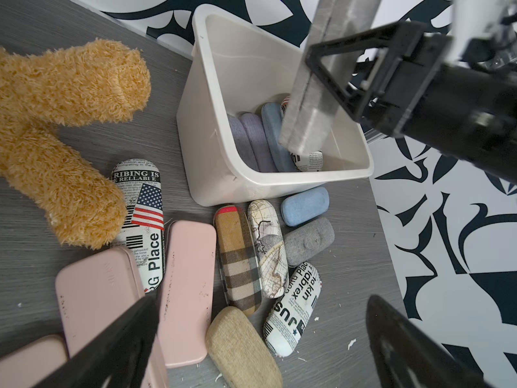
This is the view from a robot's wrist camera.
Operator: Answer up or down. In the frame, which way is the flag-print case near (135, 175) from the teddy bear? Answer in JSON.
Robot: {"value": "down"}
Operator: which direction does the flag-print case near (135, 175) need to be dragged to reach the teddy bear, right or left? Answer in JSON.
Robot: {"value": "left"}
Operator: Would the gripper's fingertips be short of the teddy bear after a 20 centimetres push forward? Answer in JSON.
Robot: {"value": false}
